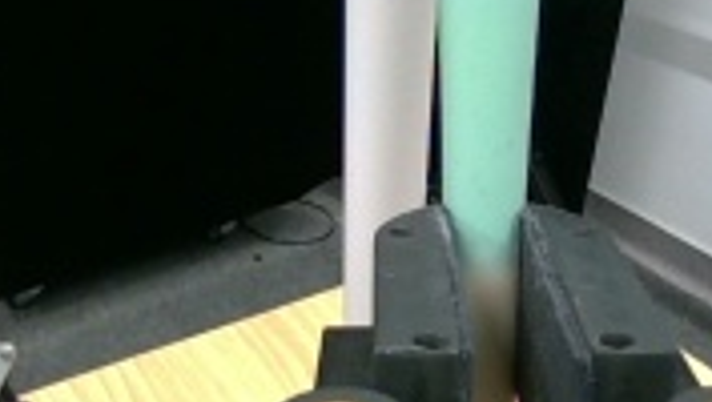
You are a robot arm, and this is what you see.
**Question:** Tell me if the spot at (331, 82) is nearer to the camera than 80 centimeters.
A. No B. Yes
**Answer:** A

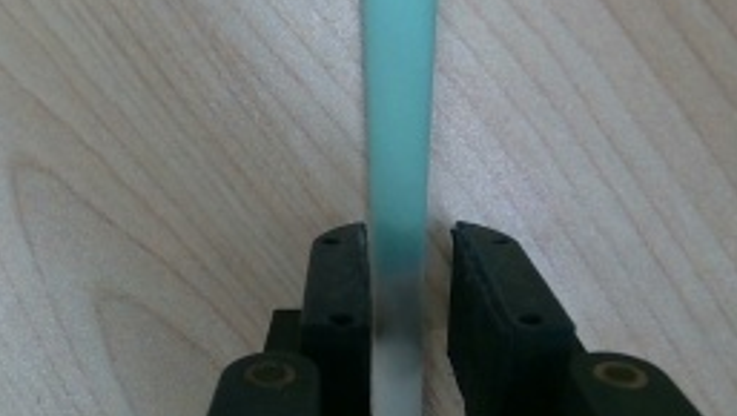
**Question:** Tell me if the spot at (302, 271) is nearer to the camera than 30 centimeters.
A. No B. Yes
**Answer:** B

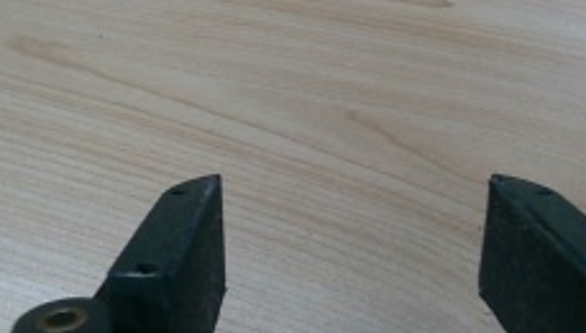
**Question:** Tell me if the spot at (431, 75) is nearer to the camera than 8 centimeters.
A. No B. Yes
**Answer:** A

